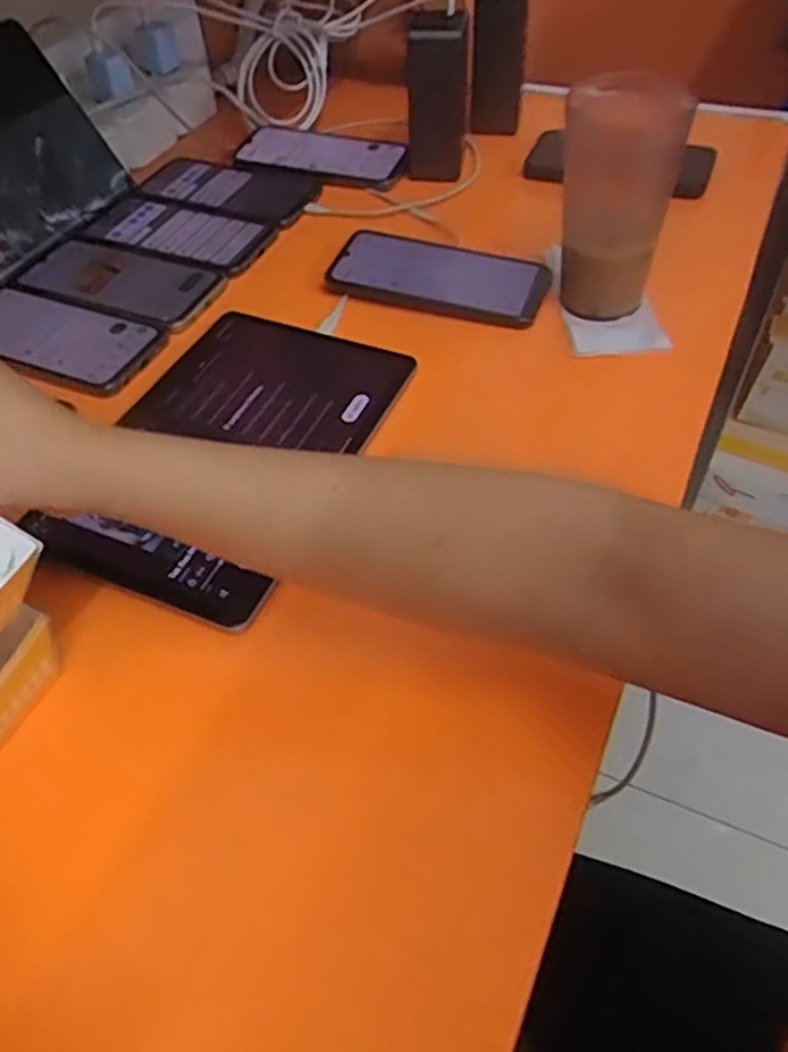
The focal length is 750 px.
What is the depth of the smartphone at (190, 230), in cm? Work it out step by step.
Edges: (98, 218), (260, 255)
Physical size parallel to the image plane ≈ 15.0 cm
Apparent size = √((260 − 98)² + (255 − 218)²) = 166 px
Depth = focal length × physical size ÷ apparent size = 750 × 15.0 ÷ 166 = 67.8 cm
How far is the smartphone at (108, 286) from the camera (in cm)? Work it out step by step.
Edges: (35, 262), (204, 308)
Physical size parallel to the image plane ≈ 14.7 cm
Apparent size = √((204 − 35)² + (308 − 262)²) = 175 px
Depth = focal length × physical size ÷ apparent size = 750 × 14.7 ÷ 175 = 63.0 cm
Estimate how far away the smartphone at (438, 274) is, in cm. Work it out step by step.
Edges: (333, 260), (543, 300)
Physical size parallel to the image plane ≈ 17.4 cm
Apparent size = √((543 − 333)² + (300 − 260)²) = 214 px
Depth = focal length × physical size ÷ apparent size = 750 × 17.4 ÷ 214 = 61.0 cm
